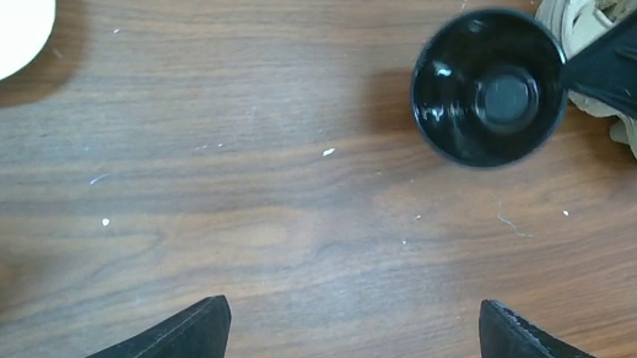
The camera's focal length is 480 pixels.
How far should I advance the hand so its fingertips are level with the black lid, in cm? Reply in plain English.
Roughly 16.4 cm.
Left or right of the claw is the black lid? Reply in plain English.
Right, judging by the image.
